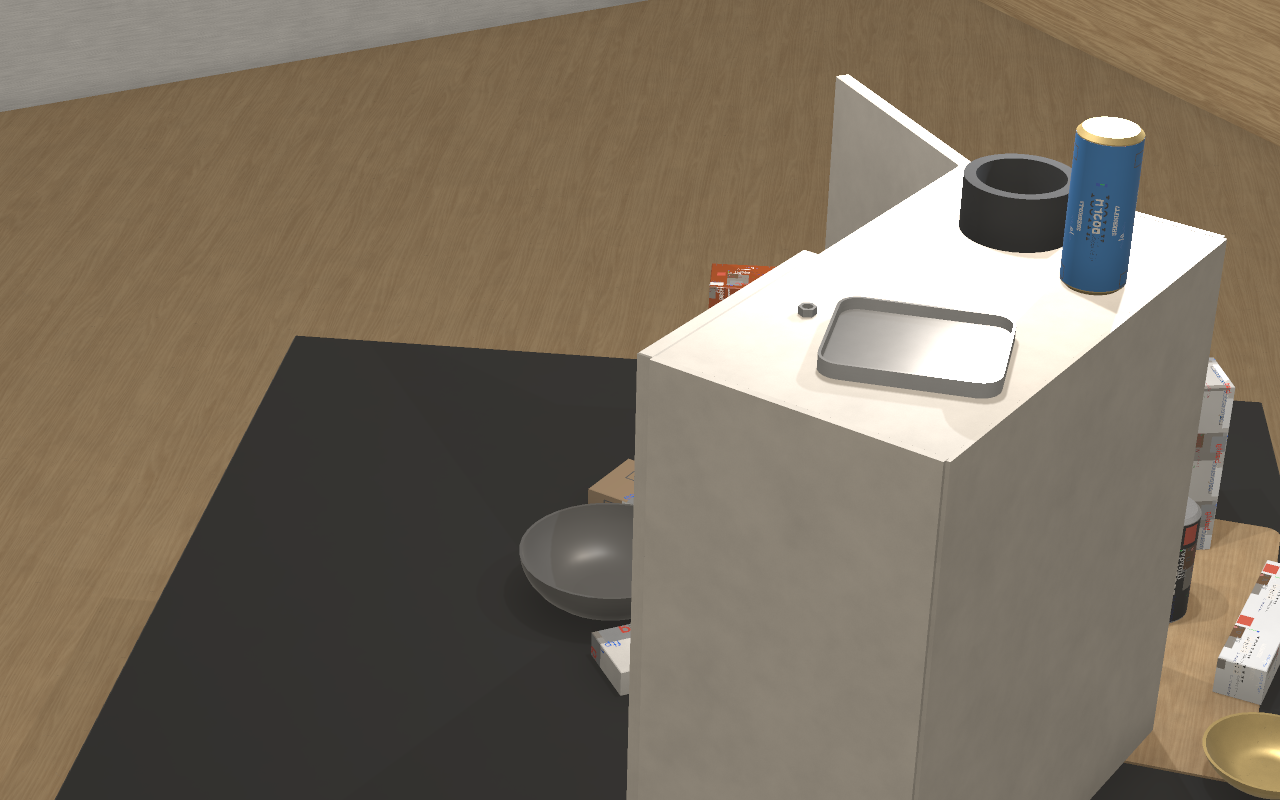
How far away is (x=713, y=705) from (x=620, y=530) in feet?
2.006

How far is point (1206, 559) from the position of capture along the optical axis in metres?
2.523

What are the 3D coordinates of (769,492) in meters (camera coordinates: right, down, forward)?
(0.096, 0.068, 1.779)

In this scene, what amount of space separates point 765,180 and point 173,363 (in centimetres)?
141.2

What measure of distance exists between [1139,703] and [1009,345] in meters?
0.535

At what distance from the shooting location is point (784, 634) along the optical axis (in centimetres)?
182.5

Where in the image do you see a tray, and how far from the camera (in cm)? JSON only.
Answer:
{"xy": [917, 347], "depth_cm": 182.1}

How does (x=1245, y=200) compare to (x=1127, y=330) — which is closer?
(x=1127, y=330)

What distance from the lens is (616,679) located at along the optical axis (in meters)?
2.291

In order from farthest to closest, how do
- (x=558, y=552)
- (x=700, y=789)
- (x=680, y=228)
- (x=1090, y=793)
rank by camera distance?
(x=680, y=228) → (x=558, y=552) → (x=1090, y=793) → (x=700, y=789)

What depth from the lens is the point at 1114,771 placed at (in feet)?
7.205

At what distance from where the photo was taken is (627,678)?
2.282 metres

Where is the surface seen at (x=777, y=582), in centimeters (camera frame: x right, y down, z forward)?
(10.3, 13.7, 180.9)

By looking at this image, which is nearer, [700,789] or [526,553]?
[700,789]

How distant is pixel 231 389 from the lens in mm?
4231

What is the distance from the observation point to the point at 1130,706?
2.178 meters

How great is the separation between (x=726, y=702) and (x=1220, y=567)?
2.699 ft

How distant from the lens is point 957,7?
6.103 meters
